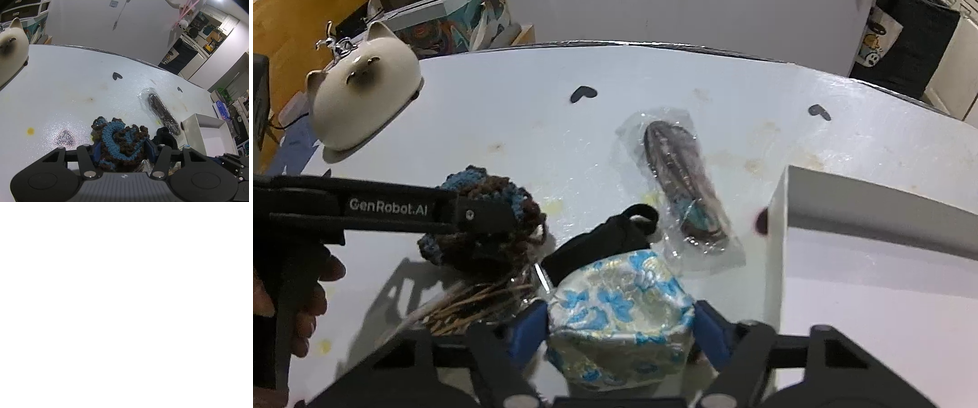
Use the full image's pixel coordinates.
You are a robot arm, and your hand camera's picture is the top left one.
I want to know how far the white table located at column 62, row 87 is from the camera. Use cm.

20.5 cm.

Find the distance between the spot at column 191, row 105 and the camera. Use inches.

15.1 in.

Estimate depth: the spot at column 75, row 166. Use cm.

14.3 cm.

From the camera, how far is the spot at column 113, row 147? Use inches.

5.1 in.

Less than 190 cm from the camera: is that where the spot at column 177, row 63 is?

Yes.

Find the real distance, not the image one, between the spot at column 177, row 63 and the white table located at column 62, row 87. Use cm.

135.2 cm.

